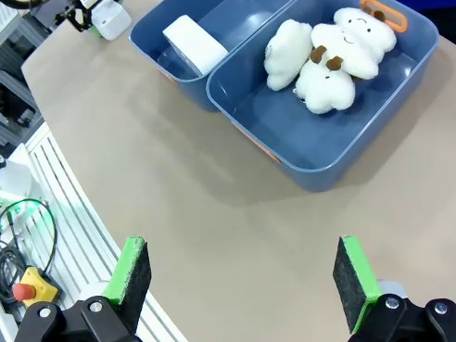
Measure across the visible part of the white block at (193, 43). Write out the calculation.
True size ≈ 5.4 cm
Edge pixels: (180, 57), (206, 31)
Size in the image = √((206 - 180)² + (57 - 31)²) = 37 px
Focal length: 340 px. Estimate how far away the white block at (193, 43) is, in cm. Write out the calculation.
Distance from the camera = focal length · true size / size in the image = 340 · 5.4 / 37 = 49.6 cm
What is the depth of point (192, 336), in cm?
38.8
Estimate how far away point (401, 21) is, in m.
0.403
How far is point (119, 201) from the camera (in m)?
0.500
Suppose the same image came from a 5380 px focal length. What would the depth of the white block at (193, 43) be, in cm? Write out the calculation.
Distance from the camera = focal length · true size / size in the image = 5380 · 5.4 / 37 = 785.2 cm
